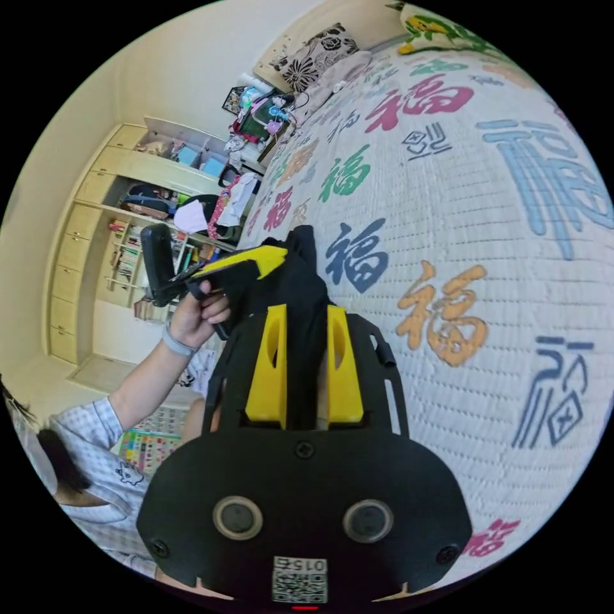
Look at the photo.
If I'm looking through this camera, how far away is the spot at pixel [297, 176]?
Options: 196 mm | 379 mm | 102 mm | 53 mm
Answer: 379 mm
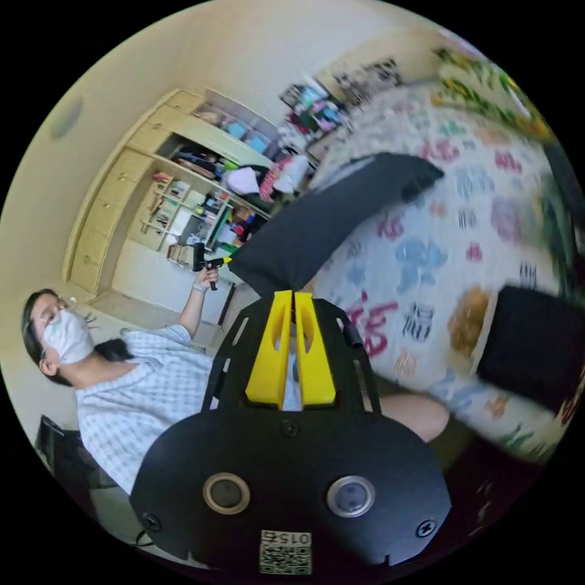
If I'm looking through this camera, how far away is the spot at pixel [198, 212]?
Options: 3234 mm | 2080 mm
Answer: 2080 mm
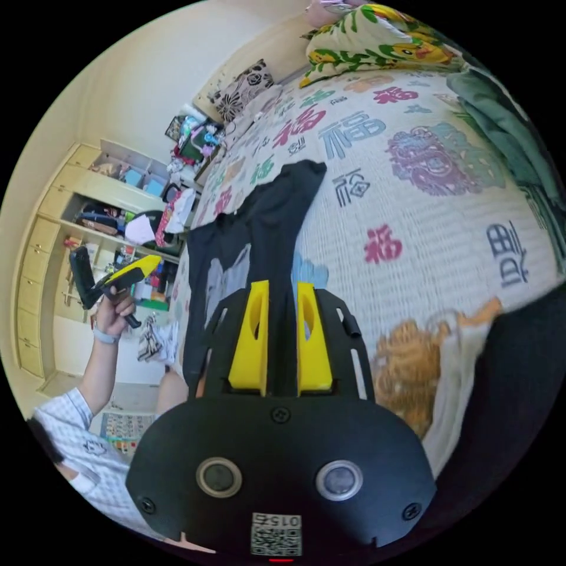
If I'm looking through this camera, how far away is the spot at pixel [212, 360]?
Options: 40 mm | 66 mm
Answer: 66 mm
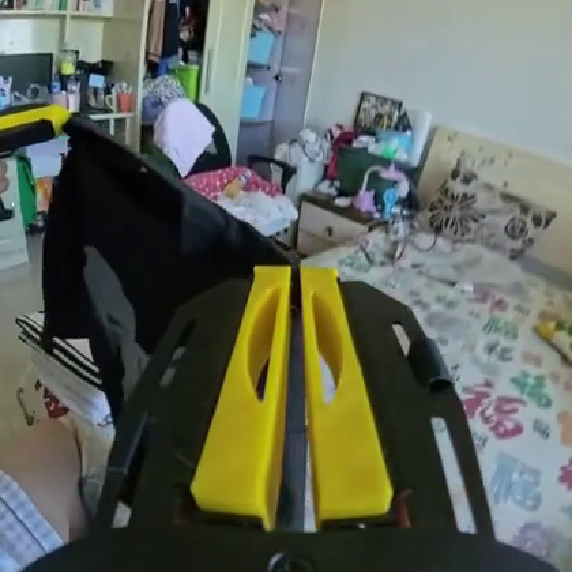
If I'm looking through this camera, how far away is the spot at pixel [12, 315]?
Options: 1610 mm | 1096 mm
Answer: 1610 mm
